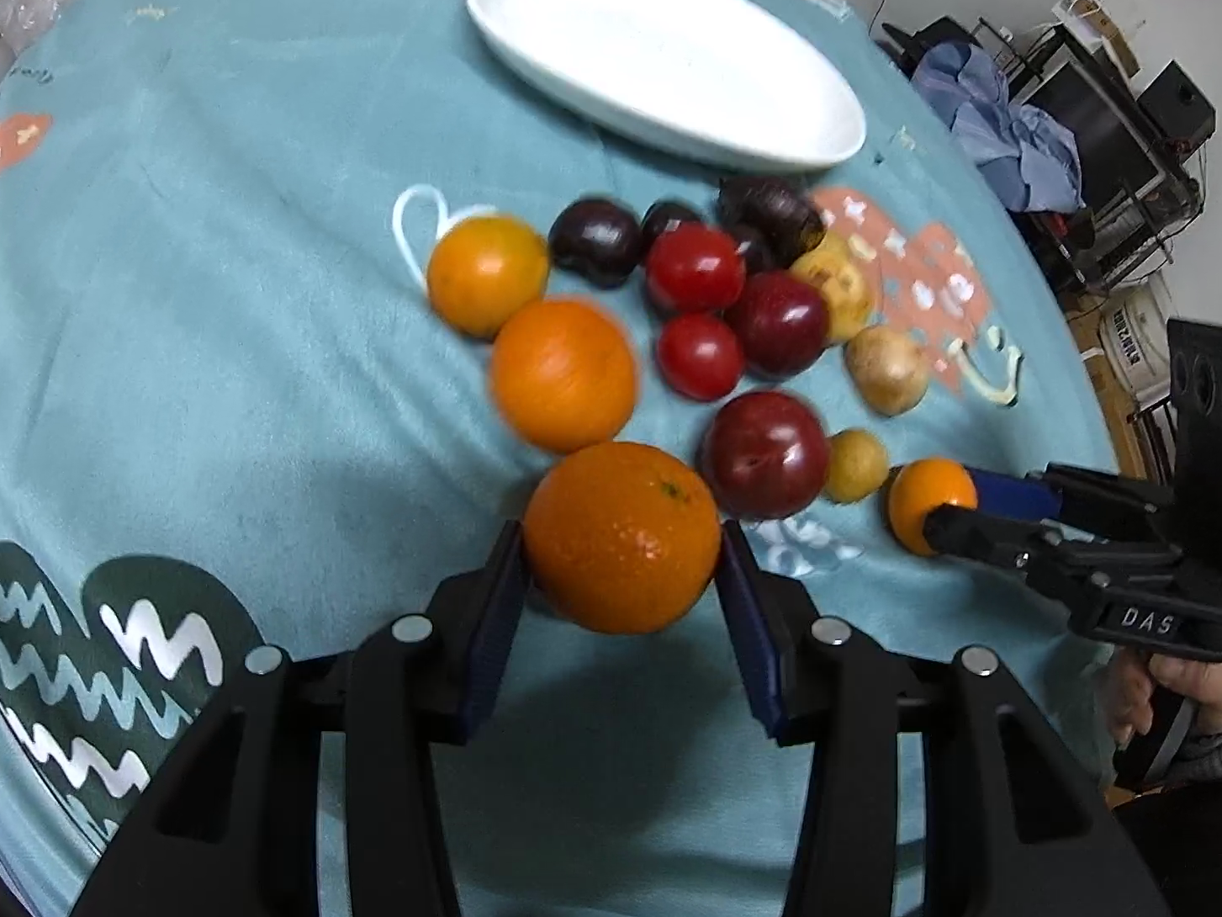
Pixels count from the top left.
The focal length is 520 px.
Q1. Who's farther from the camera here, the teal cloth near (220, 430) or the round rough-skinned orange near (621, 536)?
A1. The teal cloth.

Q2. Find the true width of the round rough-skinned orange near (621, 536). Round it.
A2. 4 cm.

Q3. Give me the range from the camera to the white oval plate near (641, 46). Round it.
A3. 27 cm.

